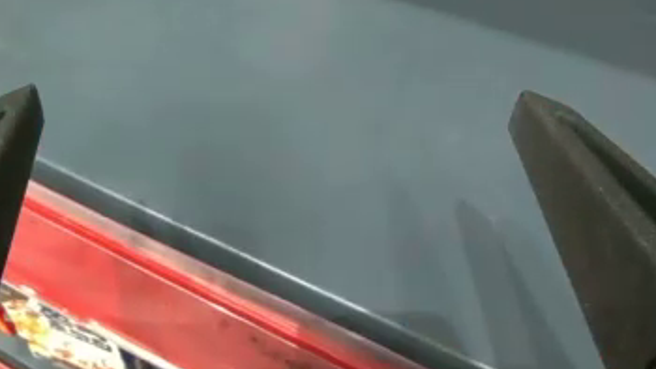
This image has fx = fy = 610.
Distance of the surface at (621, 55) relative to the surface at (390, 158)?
11.9 centimeters
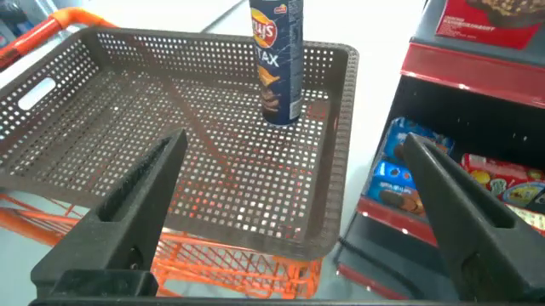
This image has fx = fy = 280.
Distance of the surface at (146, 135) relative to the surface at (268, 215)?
24.2 centimeters
